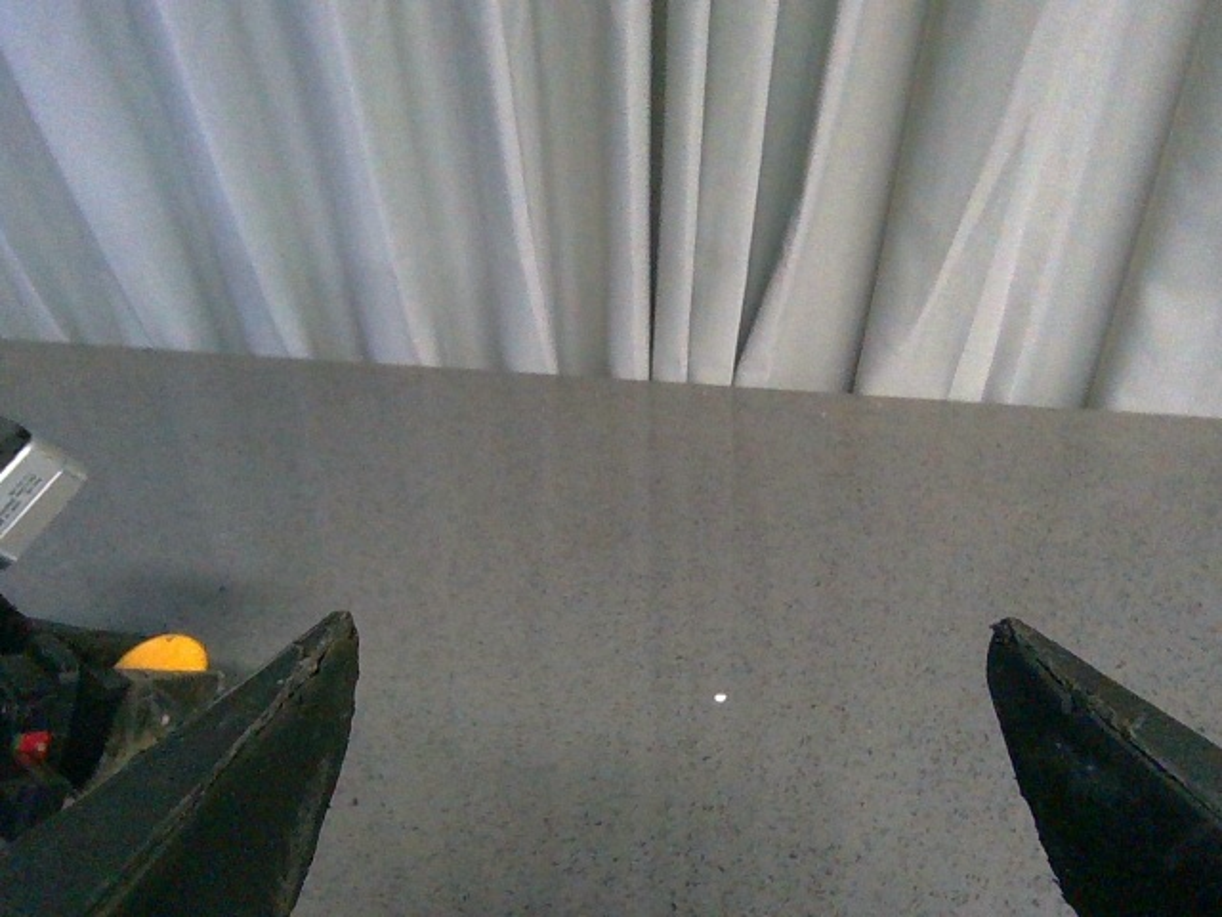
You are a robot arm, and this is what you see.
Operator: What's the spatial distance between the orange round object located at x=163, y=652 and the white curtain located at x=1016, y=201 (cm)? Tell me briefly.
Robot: Just about 58.0cm.
